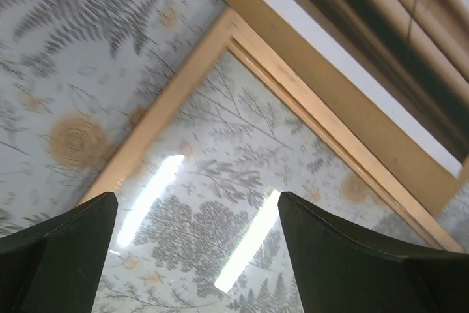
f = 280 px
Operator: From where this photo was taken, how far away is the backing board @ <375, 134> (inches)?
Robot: 11.0 inches
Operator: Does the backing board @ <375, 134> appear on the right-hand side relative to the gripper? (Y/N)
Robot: Y
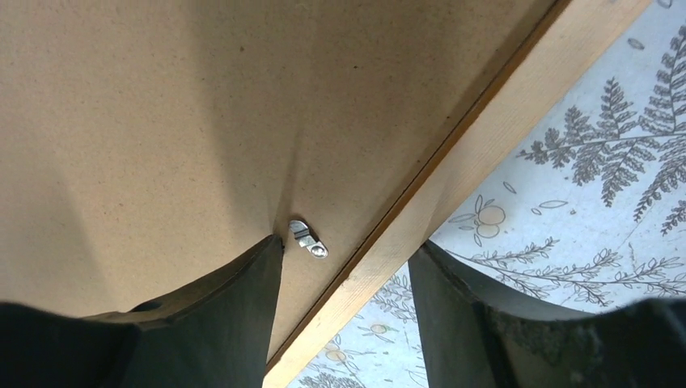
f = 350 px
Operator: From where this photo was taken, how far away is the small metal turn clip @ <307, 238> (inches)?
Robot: 5.7 inches
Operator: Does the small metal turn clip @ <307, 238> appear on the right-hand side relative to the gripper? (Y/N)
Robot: N
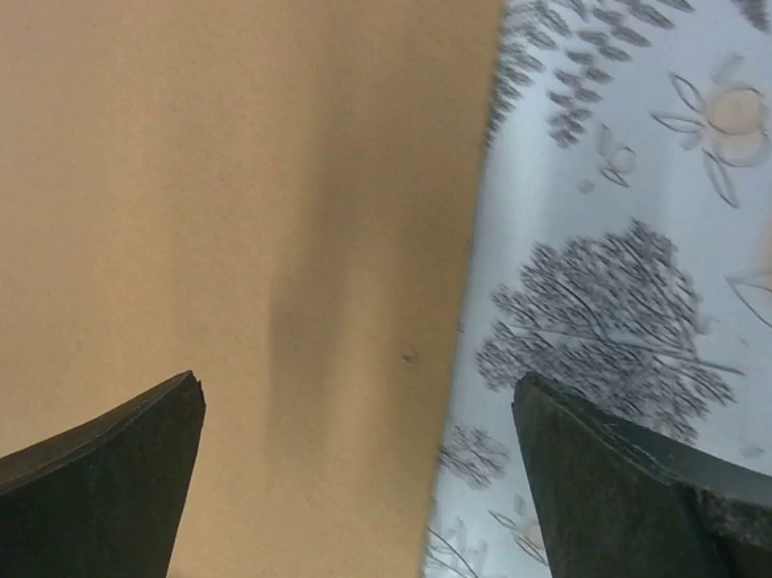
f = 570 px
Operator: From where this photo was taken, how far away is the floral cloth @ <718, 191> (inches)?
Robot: 5.0 inches
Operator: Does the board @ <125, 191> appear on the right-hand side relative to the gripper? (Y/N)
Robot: N
